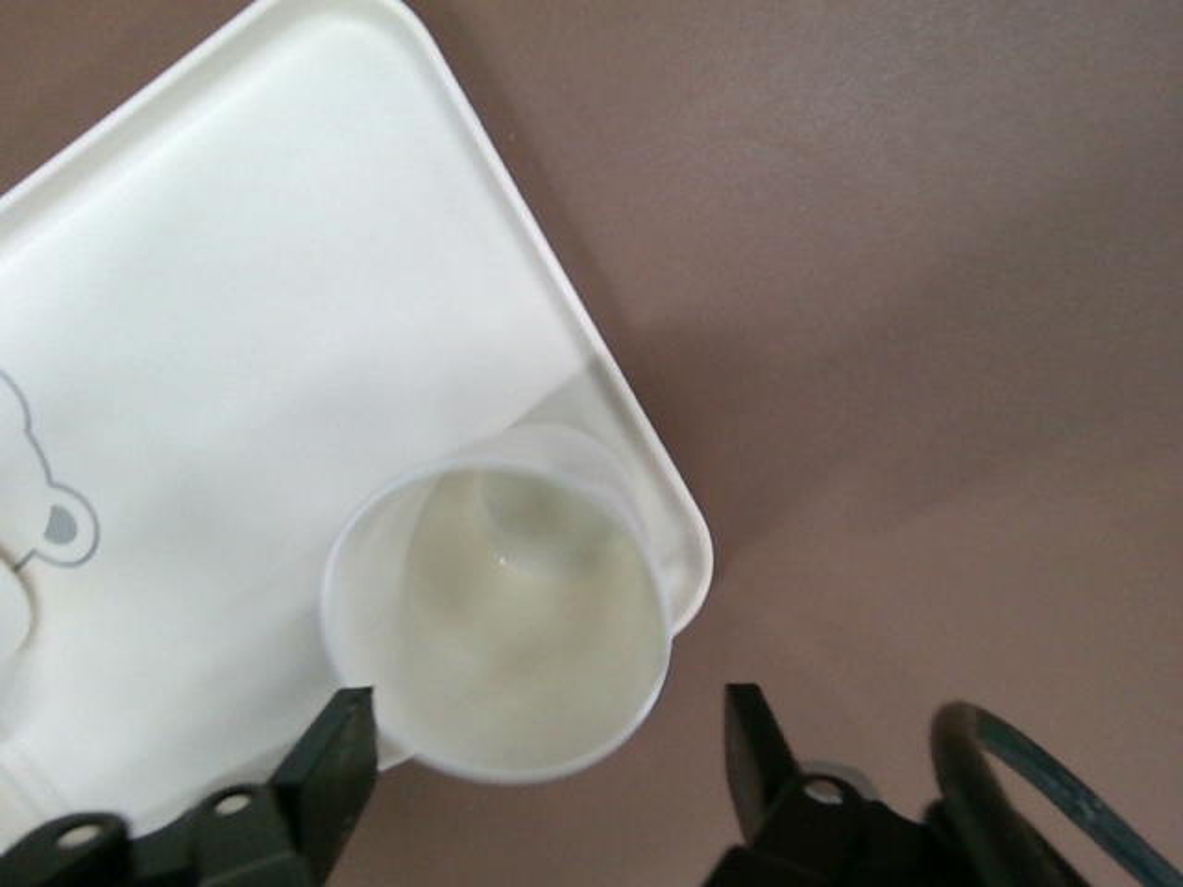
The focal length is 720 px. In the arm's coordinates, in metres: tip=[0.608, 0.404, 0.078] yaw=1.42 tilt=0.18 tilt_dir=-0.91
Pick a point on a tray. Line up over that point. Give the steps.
Tray: pixel (285, 287)
Going straight down, the gripper lands at: (584, 585)
Error right in the picture: about -0.091 m
Error up in the picture: about 0.093 m
Picture right, in the arm's axes = (cos(yaw), sin(yaw)) = (cos(1.42), sin(1.42)) = (0.150, 0.989)
Picture up, in the arm's axes = (-sin(yaw), cos(yaw)) = (-0.989, 0.150)
Move = error right * picture right + error up * picture up = -0.091 * (0.150, 0.989) + 0.093 * (-0.989, 0.150) = (-0.106, -0.076) m
Target = tip + move = (0.608, 0.404) + (-0.106, -0.076) = (0.502, 0.328) m
Length of the move = sqrt((-0.106)^2 + (-0.076)^2) = 0.130 m
Already lined up (within 0.02 m)? 0.130 >= 0.02, so no
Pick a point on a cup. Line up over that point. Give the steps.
Cup: pixel (494, 595)
Going straight down, the gripper lands at: (584, 585)
Error right in the picture: about -0.028 m
Error up in the picture: about -0.002 m
Picture right, in the arm's axes = (cos(yaw), sin(yaw)) = (cos(1.42), sin(1.42)) = (0.150, 0.989)
Picture up, in the arm's axes = (-sin(yaw), cos(yaw)) = (-0.989, 0.150)
Move = error right * picture right + error up * picture up = -0.028 * (0.150, 0.989) + (-0.002) * (-0.989, 0.150) = (-0.002, -0.028) m
Target = tip + move = (0.608, 0.404) + (-0.002, -0.028) = (0.606, 0.376) m
Length of the move = sqrt((-0.002)^2 + (-0.028)^2) = 0.028 m
Already lined up (within 0.02 m)? 0.028 >= 0.02, so no
